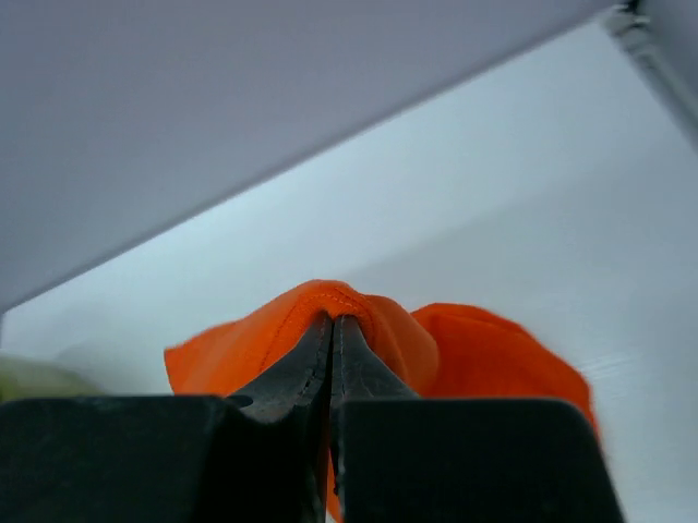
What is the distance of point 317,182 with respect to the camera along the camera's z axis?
2.003 ft

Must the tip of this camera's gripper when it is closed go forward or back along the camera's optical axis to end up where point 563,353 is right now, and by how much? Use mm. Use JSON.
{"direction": "forward", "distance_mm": 263}

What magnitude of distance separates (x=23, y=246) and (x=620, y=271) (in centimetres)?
83.1

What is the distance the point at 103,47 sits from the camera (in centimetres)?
41.9

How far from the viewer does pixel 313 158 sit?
62.9 centimetres

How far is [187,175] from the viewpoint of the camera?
614mm

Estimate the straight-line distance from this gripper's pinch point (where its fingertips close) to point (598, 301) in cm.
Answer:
36.0

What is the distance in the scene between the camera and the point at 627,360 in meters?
0.388

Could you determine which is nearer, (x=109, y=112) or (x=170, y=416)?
(x=170, y=416)

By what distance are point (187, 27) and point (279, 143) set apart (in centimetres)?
19.7

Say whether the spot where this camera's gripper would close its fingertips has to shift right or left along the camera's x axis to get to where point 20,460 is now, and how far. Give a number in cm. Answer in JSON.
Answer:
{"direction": "left", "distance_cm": 1.9}

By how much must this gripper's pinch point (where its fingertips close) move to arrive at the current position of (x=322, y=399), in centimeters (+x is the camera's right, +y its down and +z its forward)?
(0.0, 0.5, -7.3)

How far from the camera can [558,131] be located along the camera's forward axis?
48.7cm

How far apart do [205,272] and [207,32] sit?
1.100 feet

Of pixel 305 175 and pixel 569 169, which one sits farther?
pixel 305 175

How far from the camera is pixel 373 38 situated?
0.476 metres

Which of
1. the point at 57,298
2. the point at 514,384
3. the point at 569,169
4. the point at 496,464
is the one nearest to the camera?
the point at 496,464

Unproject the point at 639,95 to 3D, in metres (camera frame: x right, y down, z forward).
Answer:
(0.313, -0.184, 0.463)

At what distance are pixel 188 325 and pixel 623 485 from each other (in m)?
0.545

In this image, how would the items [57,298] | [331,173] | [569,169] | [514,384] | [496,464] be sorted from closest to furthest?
[496,464] < [514,384] < [569,169] < [331,173] < [57,298]

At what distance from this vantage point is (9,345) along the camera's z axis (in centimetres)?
79.2

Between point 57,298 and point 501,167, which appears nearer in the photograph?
point 501,167

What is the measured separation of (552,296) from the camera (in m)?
0.433

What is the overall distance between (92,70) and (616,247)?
0.560 metres

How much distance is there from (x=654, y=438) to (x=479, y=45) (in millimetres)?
451

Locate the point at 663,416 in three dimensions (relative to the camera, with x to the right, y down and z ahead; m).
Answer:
(0.267, 0.130, 0.364)

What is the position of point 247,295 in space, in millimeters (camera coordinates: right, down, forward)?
(-144, 43, 597)
